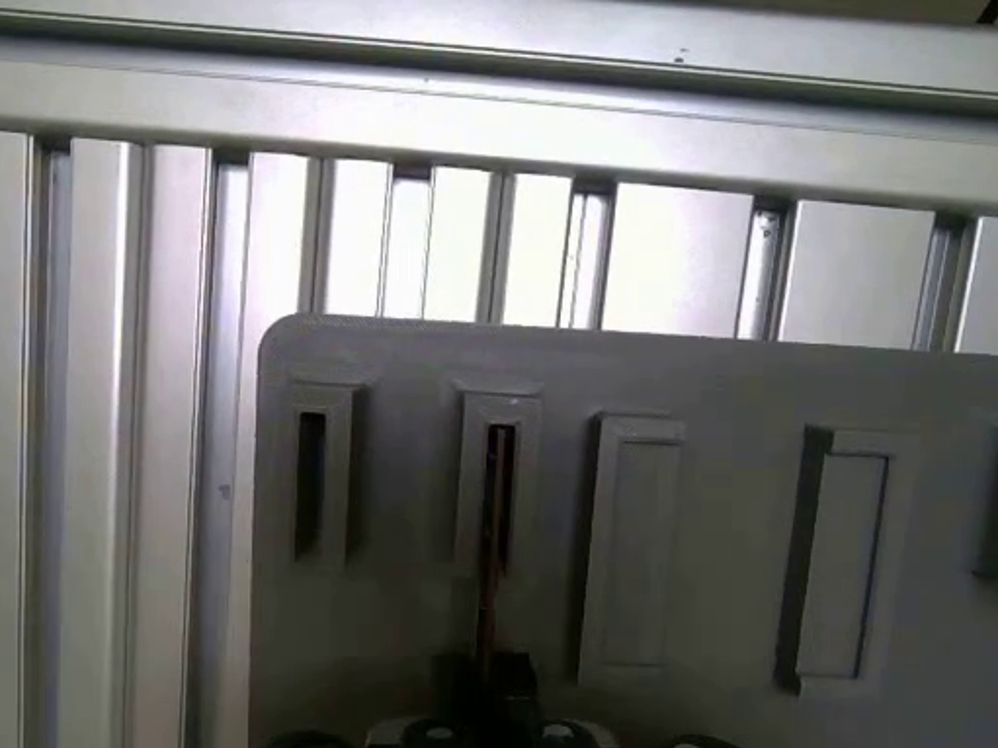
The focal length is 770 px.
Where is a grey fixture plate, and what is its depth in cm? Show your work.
Position in the image: (747, 518)
Opposite edges: (643, 741), (669, 335)
Span in the image = √((669 − 643)² + (741 − 335)²) = 407 px
True span ≈ 9.0 cm
Distance from the camera = focal length × true span / span in the image = 770 × 9.0 / 407 = 17.0 cm
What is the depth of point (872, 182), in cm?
16.5
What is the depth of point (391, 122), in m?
0.17
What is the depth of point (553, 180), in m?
0.17
